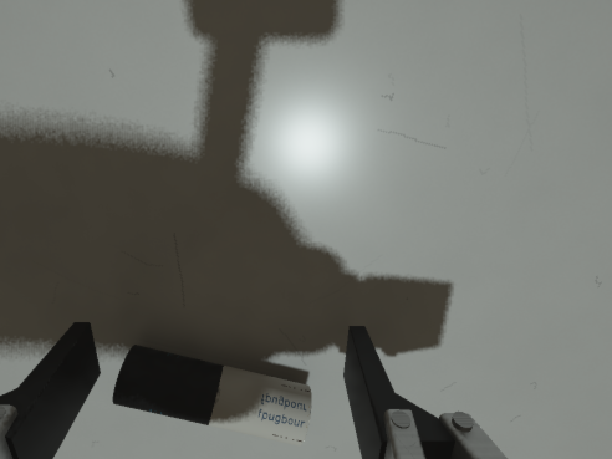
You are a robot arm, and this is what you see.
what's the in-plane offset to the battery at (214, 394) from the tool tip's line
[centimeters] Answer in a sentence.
Jog 0.3 cm left and 1.5 cm down.
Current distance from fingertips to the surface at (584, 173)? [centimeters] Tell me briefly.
13.2 cm, roughly.
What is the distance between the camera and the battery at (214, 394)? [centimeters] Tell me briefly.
13.2 cm.
